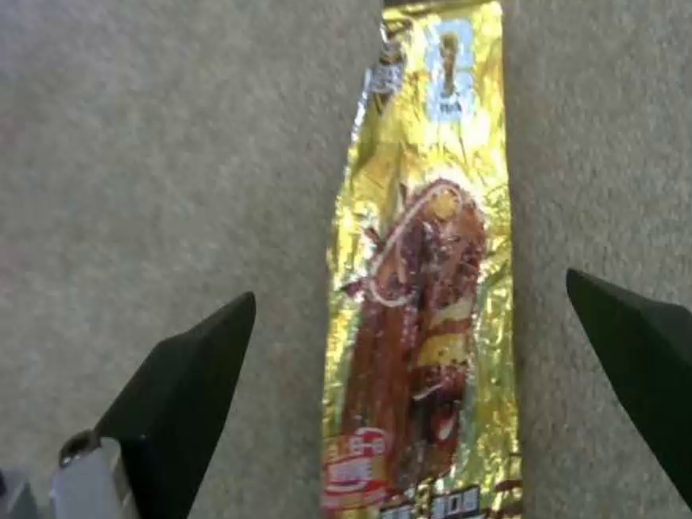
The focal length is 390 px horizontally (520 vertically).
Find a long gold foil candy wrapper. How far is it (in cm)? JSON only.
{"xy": [422, 462], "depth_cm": 13.9}
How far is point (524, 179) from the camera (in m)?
0.17
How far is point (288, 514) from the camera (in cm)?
15.0
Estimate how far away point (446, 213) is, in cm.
14.9
